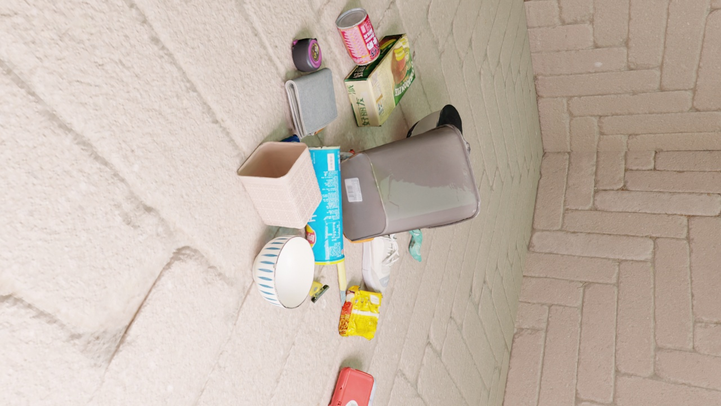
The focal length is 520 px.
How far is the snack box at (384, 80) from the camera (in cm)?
115.3
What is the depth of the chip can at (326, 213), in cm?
93.9
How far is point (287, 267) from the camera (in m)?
0.798
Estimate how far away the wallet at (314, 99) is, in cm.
92.5
